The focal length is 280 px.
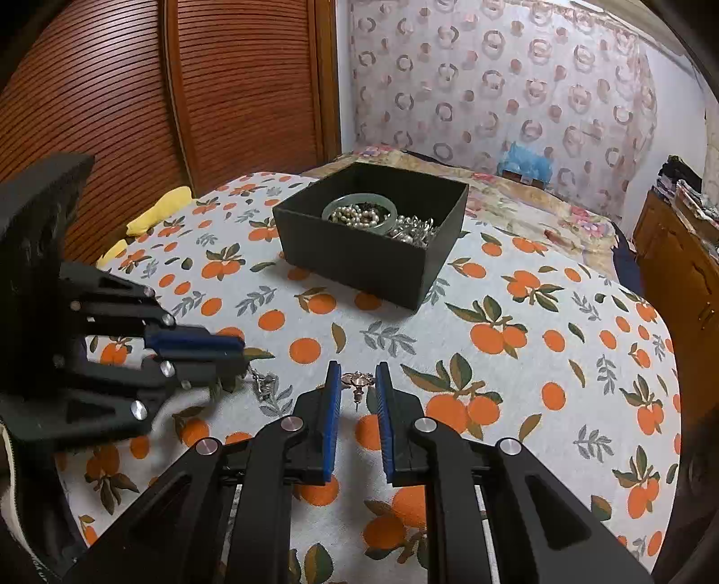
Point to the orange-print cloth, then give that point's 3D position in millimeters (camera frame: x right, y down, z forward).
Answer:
[562, 404], at (134, 67, 136)

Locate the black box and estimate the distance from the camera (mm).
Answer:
[369,256], 185 mm

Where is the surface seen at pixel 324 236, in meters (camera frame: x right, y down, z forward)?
(-0.024, -0.048, 0.195)

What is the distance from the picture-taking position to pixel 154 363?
0.352 feet

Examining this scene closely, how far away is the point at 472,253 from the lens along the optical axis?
24.7cm

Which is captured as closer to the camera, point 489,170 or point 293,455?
point 293,455

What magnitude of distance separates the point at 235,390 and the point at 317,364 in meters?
0.057

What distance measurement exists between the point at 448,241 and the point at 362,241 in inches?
3.11

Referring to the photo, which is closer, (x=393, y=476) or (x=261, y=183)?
(x=393, y=476)

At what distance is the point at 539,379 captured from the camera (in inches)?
5.99

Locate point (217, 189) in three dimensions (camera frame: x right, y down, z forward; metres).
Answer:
(-0.246, -0.199, 0.411)

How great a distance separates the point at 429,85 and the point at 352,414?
2.163 m

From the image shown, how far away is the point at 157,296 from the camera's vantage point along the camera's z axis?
22.5 cm

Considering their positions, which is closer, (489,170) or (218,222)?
(218,222)

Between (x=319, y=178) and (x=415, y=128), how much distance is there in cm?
126.7

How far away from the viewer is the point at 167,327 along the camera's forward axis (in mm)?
129

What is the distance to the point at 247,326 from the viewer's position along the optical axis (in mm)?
197

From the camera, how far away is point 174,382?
0.361 feet

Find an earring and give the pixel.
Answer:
(357, 382)

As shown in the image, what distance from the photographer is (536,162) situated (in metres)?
1.415
